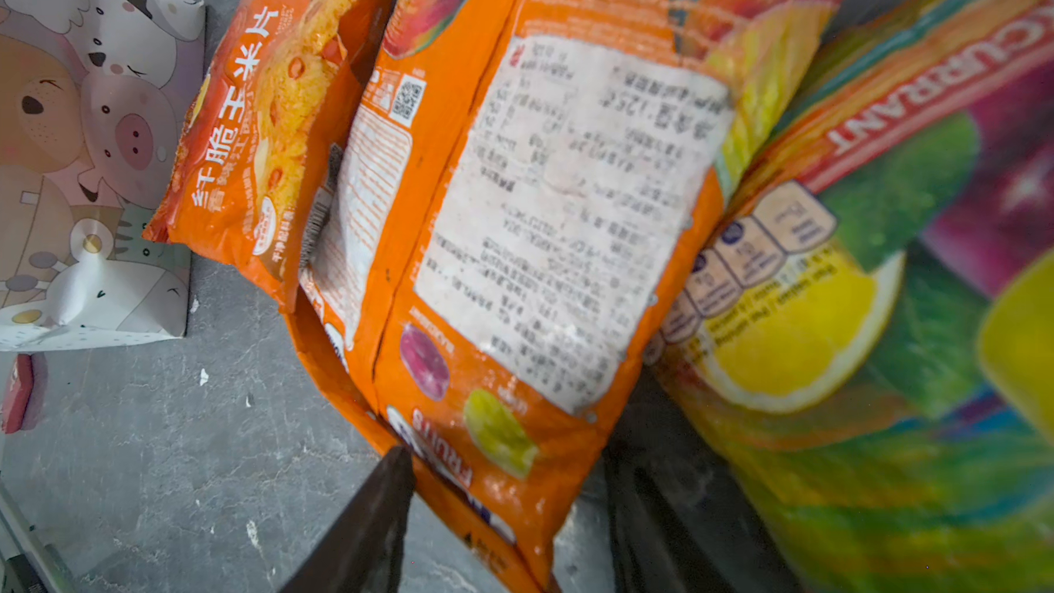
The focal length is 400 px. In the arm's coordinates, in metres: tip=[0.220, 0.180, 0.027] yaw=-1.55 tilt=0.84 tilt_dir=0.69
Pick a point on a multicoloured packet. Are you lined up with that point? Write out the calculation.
Multicoloured packet: at (903, 329)
Spot straight below the gripper: (500, 467)
Gap right in the image ≈ 0.071 m
Gap up in the image ≈ 0.032 m
Image right, in the arm's axes = (cos(yaw), sin(yaw)) = (cos(-1.55), sin(-1.55)) = (0.021, -1.000)
Image up, in the arm's axes = (-sin(yaw), cos(yaw)) = (1.000, 0.021)
Move = gap right × image right + gap up × image up = 0.071 × (0.021, -1.000) + 0.032 × (1.000, 0.021) = (0.033, -0.070) m
Goal = tip + move = (0.220, 0.180) + (0.033, -0.070) = (0.253, 0.110) m
Distance to move = √(0.033² + (-0.070)²) = 0.077 m
Lined up (within 0.02 m)? 0.077 ≥ 0.02, so no
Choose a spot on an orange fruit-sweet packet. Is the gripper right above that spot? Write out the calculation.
Orange fruit-sweet packet: at (536, 208)
Spot straight below the gripper: (500, 467)
Gap right in the image ≈ 0.021 m
Gap up in the image ≈ 0.053 m
Image right, in the arm's axes = (cos(yaw), sin(yaw)) = (cos(-1.55), sin(-1.55)) = (0.021, -1.000)
Image up, in the arm's axes = (-sin(yaw), cos(yaw)) = (1.000, 0.021)
Move = gap right × image right + gap up × image up = 0.021 × (0.021, -1.000) + 0.053 × (1.000, 0.021) = (0.053, -0.020) m
Goal = tip + move = (0.220, 0.180) + (0.053, -0.020) = (0.273, 0.160) m
Distance to move = √(0.053² + (-0.020)²) = 0.057 m
Lined up (within 0.02 m)? 0.057 ≥ 0.02, so no
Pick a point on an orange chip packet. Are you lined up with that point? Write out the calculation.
Orange chip packet: at (268, 127)
Spot straight below the gripper: (500, 467)
Gap right in the image ≈ -0.094 m
Gap up in the image ≈ 0.098 m
Image right, in the arm's axes = (cos(yaw), sin(yaw)) = (cos(-1.55), sin(-1.55)) = (0.021, -1.000)
Image up, in the arm's axes = (-sin(yaw), cos(yaw)) = (1.000, 0.021)
Move = gap right × image right + gap up × image up = -0.094 × (0.021, -1.000) + 0.098 × (1.000, 0.021) = (0.096, 0.096) m
Goal = tip + move = (0.220, 0.180) + (0.096, 0.096) = (0.316, 0.276) m
Distance to move = √(0.096² + 0.096²) = 0.136 m
Lined up (within 0.02 m)? 0.136 ≥ 0.02, so no
